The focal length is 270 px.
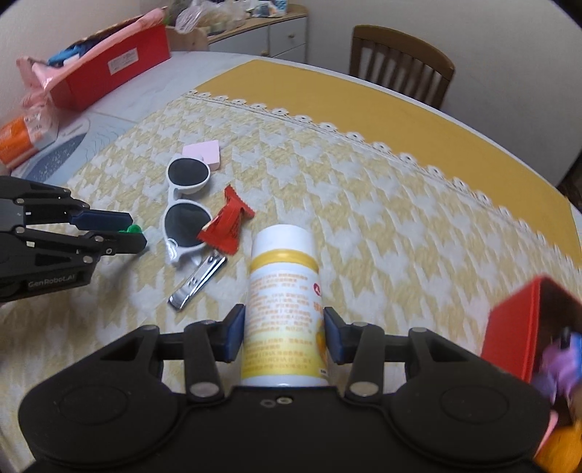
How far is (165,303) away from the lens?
190 mm

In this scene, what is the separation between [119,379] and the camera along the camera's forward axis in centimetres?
5.2

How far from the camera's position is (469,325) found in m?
0.18

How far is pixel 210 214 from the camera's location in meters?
0.22

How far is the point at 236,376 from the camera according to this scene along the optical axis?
0.16m

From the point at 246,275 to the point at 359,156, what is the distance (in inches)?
7.21

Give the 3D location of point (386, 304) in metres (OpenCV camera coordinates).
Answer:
(0.077, 0.042, 0.192)

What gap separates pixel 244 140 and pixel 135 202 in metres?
0.14

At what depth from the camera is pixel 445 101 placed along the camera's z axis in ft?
2.70

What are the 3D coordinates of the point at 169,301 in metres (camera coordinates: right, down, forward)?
(-0.086, 0.040, 0.187)

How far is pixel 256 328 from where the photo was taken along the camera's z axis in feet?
0.38

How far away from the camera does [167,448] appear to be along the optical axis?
0.122 ft

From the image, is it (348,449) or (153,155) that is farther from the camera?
(153,155)

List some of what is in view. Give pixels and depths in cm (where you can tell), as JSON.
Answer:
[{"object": "open red box", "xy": [513, 328]}, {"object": "long red box", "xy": [108, 73], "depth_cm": 40.0}]

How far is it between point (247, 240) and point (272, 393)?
0.565 feet

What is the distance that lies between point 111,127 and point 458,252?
503 millimetres

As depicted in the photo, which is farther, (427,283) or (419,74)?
(419,74)
